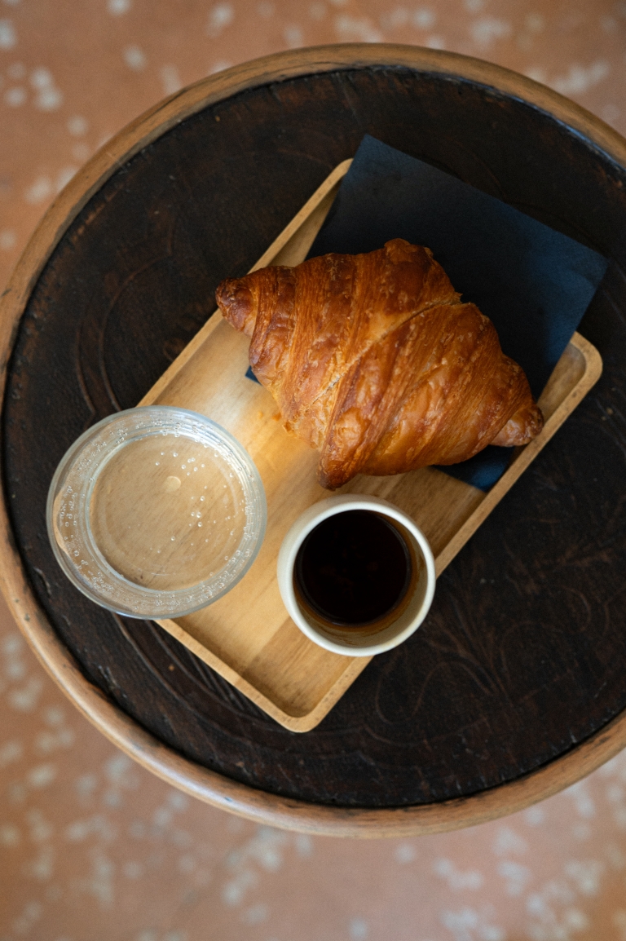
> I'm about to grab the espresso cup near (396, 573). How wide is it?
About 2.7 in, judging by the image.
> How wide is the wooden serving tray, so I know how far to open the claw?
Close to 6.3 in.
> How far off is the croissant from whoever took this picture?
15.8 in, roughly.
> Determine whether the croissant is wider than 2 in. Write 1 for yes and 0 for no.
1
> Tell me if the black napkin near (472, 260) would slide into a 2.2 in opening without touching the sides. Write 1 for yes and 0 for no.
0
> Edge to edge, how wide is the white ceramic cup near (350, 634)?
Roughly 2.6 in.
